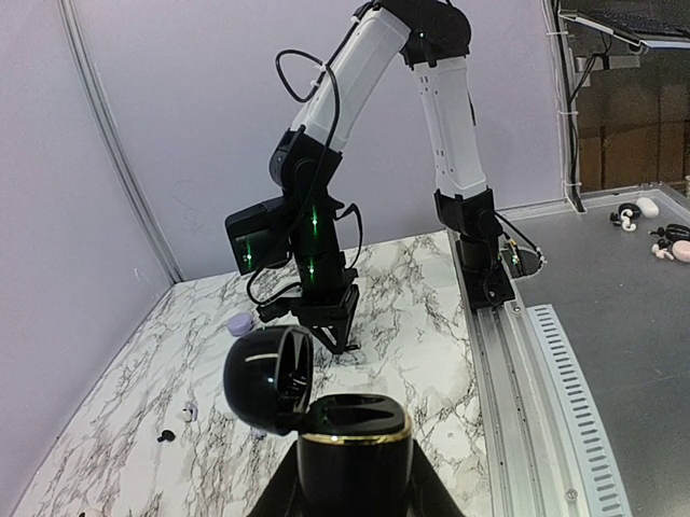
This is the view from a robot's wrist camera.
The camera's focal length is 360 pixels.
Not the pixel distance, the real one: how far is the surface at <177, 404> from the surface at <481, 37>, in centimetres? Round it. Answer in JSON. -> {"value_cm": 83}
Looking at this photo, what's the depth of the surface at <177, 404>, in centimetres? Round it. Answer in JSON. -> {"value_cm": 49}
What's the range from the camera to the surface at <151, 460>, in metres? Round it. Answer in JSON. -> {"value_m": 0.40}
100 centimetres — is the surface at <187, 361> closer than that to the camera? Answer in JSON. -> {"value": true}
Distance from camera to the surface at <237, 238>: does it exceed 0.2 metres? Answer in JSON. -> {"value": true}
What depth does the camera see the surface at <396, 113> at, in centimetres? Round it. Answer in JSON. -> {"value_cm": 67}
